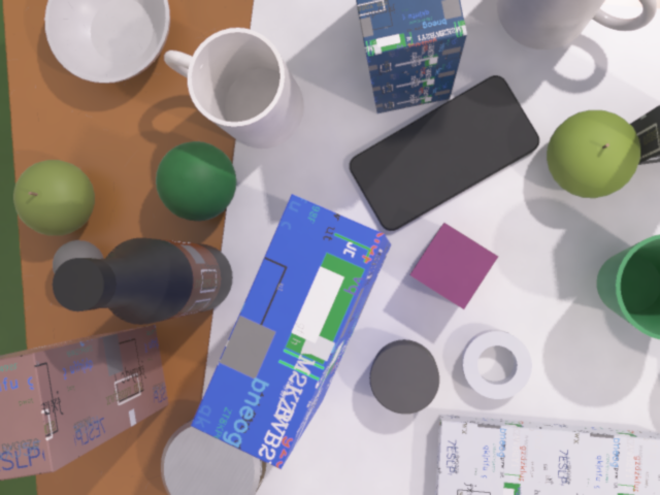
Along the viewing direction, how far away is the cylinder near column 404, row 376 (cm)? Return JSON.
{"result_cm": 56.1}
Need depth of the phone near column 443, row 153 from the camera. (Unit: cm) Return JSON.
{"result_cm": 58.9}
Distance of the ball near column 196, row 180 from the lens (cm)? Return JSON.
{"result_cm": 55.3}
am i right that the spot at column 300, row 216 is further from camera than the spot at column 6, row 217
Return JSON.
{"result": false}
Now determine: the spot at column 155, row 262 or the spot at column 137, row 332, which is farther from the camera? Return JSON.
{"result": "spot at column 137, row 332"}
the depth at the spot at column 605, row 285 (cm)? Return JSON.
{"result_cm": 53.3}
